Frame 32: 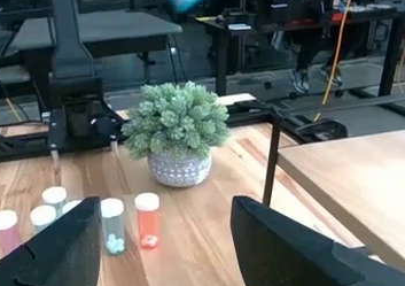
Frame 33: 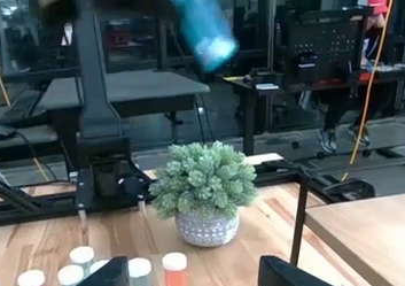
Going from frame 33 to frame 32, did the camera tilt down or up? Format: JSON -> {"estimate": "down"}
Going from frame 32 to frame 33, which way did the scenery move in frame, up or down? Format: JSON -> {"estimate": "down"}
